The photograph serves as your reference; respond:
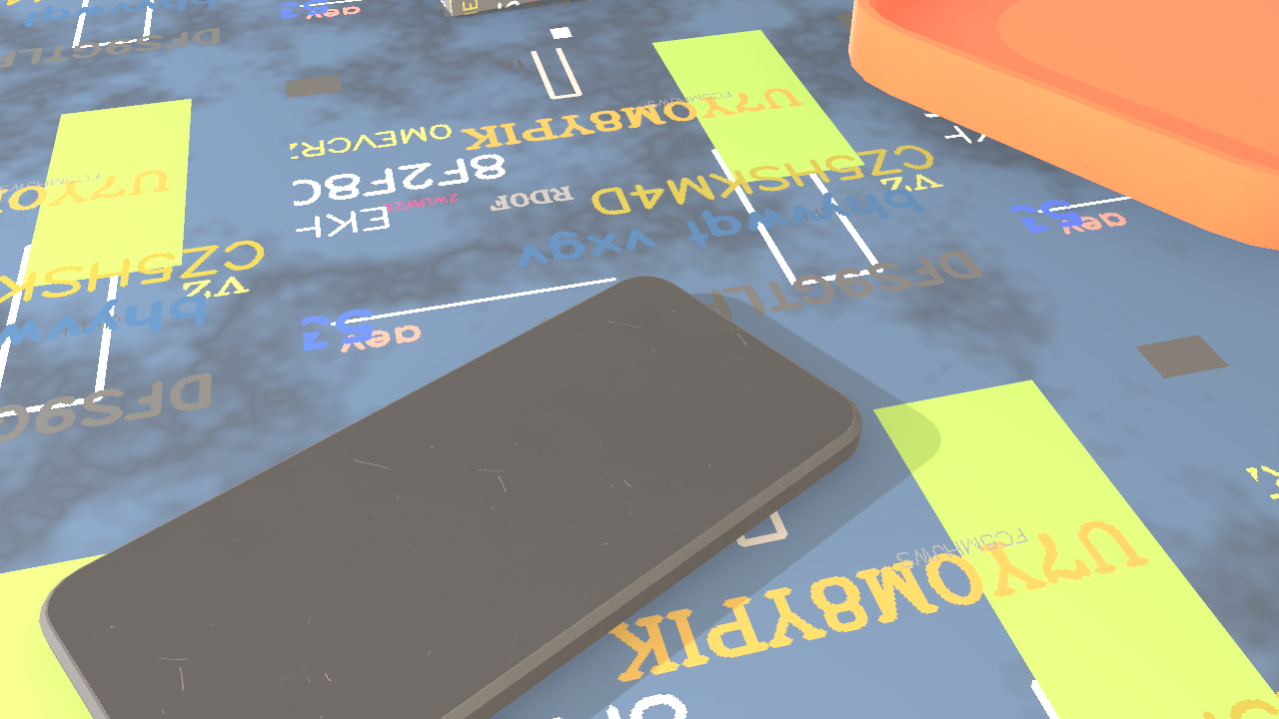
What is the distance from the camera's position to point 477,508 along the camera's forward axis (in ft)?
0.787

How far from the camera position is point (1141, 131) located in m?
0.329

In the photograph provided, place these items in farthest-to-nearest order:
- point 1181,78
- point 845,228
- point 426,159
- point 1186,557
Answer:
point 1181,78, point 426,159, point 845,228, point 1186,557

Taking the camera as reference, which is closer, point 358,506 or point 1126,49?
point 358,506

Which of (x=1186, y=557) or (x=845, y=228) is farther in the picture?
(x=845, y=228)

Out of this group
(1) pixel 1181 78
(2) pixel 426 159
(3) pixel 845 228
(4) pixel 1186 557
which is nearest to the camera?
(4) pixel 1186 557

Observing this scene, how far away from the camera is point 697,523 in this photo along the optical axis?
237mm

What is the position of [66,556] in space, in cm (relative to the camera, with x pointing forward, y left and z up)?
(24.2, 11.7, -4.0)

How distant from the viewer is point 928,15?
42.8 centimetres

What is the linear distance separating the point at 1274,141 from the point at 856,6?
5.34 inches

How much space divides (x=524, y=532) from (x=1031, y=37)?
0.282 metres

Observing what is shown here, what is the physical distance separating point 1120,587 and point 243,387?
19.9 cm

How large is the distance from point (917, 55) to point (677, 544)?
0.210m

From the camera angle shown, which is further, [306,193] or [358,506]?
[306,193]

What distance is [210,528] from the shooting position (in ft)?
0.775

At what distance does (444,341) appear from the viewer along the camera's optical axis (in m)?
0.294

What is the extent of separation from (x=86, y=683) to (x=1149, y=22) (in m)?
0.394

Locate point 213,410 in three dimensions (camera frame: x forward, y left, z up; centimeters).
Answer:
(27.5, 9.9, -1.2)

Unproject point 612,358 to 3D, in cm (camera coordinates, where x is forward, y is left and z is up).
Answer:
(27.6, 0.6, 0.0)

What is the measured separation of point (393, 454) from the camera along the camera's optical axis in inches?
9.92

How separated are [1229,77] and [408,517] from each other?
0.312m

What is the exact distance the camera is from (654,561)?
229mm

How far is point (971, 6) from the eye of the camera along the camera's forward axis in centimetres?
43.4
